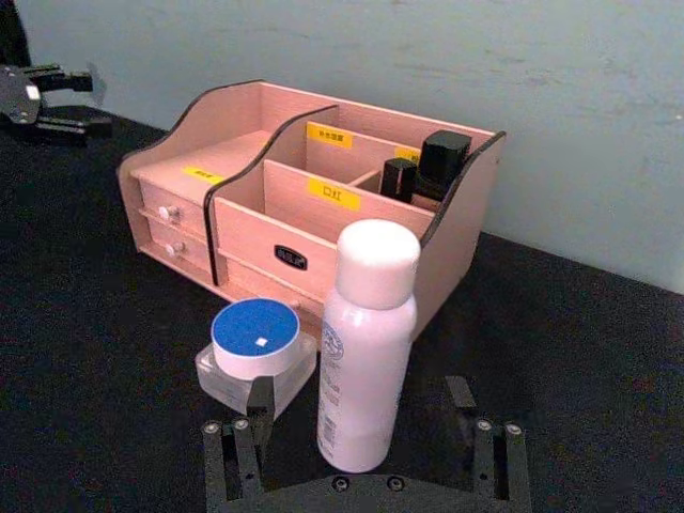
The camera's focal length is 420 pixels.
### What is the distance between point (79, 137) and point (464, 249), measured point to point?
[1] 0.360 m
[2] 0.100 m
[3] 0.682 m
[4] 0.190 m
[1] 0.360 m

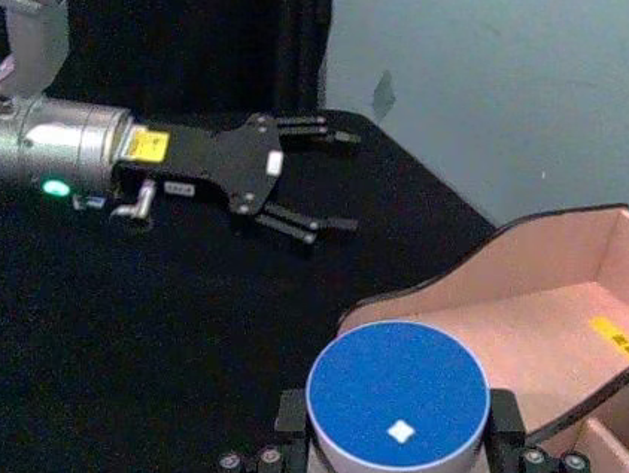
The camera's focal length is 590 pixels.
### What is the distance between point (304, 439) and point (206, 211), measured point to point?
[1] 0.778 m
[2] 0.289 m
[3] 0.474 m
[3] 0.474 m

